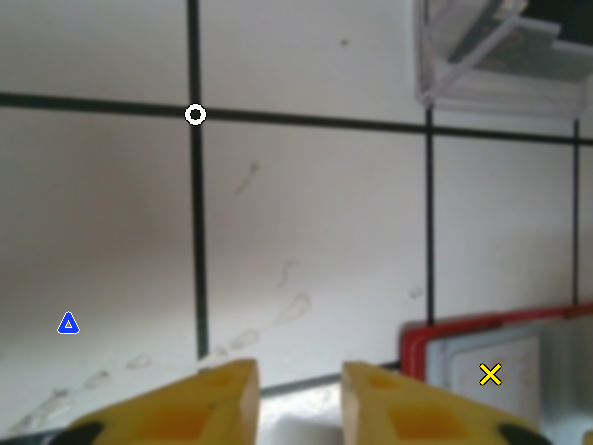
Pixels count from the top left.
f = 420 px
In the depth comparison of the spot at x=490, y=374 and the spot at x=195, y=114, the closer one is the spot at x=195, y=114.
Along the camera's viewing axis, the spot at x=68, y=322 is 4.9 inches out.
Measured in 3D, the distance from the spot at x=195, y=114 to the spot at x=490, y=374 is 6.5 inches.
